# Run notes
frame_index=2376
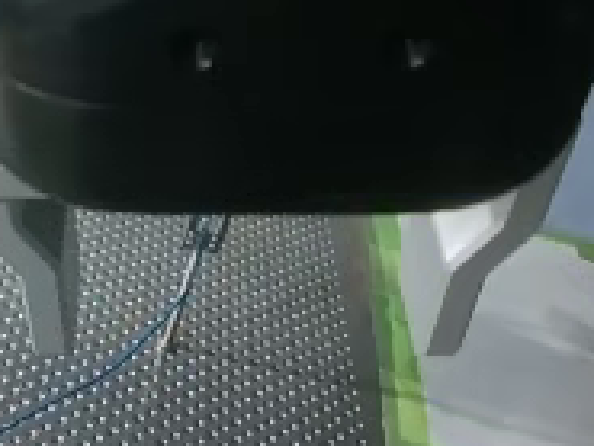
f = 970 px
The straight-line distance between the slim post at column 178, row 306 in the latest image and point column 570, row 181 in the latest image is 73.0 cm.
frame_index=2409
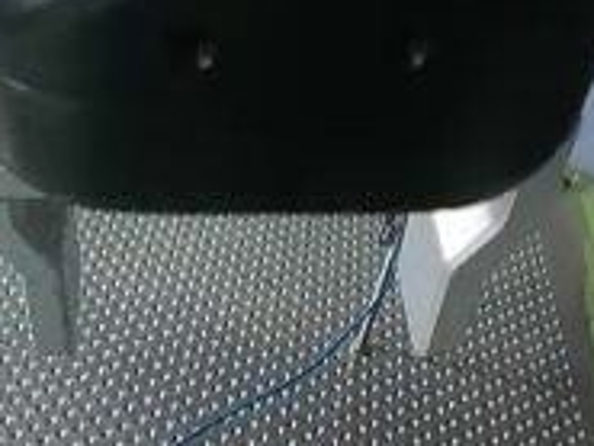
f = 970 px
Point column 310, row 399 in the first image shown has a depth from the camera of 83.5 cm.
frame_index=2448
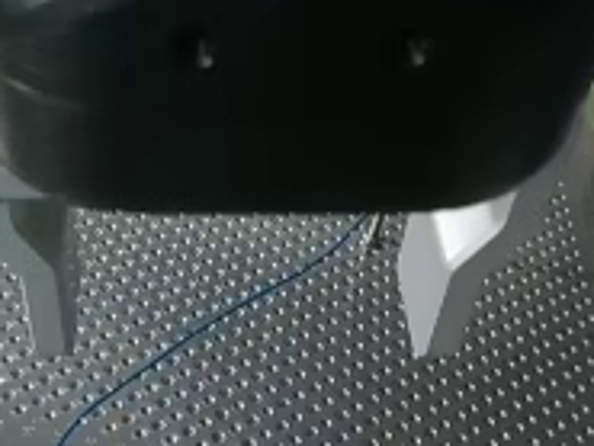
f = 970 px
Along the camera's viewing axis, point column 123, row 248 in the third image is 74.6 cm out.
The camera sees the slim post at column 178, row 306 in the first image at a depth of 81.5 cm.
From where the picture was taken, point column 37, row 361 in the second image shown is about 70.7 cm away.
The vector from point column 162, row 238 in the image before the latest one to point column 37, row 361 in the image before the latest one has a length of 20.0 cm.
